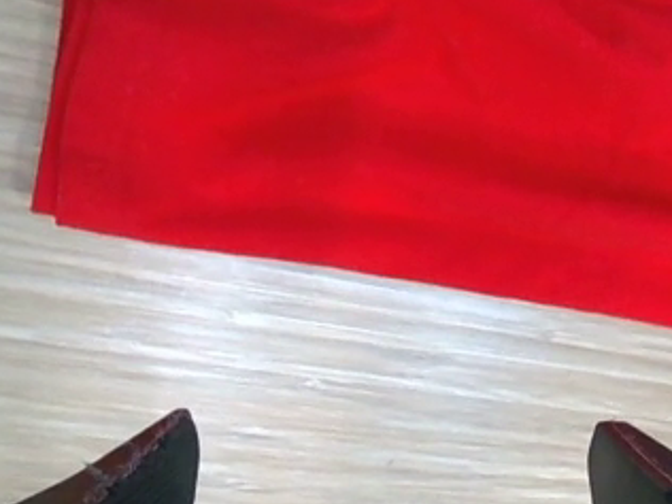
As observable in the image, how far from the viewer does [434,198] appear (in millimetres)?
299

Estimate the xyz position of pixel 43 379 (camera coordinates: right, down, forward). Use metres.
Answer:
(-0.099, 0.044, 0.292)

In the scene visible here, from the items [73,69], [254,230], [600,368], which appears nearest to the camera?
[73,69]

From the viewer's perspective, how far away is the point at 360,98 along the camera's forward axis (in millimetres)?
285

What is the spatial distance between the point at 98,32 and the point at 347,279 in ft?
0.38

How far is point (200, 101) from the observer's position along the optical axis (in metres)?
0.28

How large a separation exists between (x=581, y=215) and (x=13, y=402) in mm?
214

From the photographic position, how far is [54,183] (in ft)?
0.90

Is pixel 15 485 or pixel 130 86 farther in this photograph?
pixel 15 485

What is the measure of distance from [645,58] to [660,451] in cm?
21.8

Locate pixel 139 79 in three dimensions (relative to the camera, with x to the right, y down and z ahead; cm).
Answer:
(-6.0, -5.3, 27.0)

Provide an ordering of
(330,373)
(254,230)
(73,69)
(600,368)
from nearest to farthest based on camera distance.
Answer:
(73,69)
(254,230)
(330,373)
(600,368)

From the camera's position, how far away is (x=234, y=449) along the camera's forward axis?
1.034ft

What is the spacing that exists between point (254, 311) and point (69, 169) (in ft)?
0.25

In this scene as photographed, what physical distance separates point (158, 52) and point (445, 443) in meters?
0.18

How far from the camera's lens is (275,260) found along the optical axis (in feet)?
0.98

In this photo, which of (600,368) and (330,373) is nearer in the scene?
(330,373)

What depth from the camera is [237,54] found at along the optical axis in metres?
0.27

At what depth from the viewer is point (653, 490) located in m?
0.10

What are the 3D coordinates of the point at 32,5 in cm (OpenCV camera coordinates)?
(-8.8, -7.2, 26.1)

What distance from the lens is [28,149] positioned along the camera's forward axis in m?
0.27

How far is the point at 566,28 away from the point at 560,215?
6.7 centimetres

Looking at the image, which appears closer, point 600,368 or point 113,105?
point 113,105
